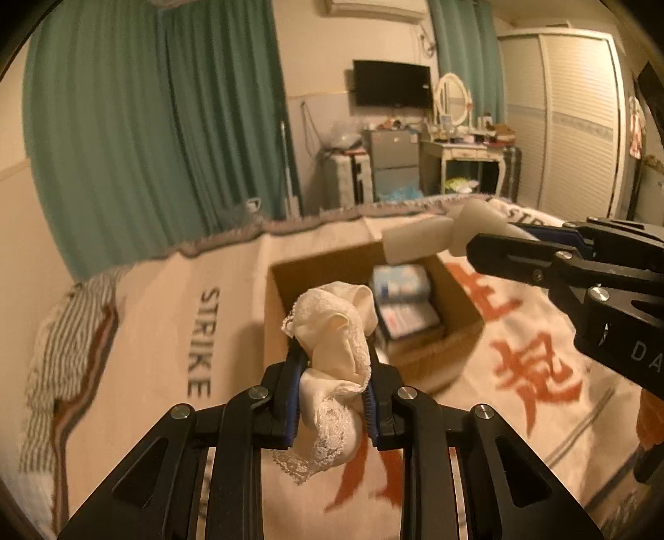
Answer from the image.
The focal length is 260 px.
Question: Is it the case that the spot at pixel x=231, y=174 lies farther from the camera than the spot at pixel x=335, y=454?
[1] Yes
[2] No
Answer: 1

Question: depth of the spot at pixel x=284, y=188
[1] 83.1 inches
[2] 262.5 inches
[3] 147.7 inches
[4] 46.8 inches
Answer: 1

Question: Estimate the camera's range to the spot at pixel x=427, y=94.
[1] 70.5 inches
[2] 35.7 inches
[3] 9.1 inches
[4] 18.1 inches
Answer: 1

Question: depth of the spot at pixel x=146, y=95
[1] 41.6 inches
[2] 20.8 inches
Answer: 1

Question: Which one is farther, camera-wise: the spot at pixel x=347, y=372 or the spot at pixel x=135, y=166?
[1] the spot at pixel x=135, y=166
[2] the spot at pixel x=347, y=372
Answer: 1

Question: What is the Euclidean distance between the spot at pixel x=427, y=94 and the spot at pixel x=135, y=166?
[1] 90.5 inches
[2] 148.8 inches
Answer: 1

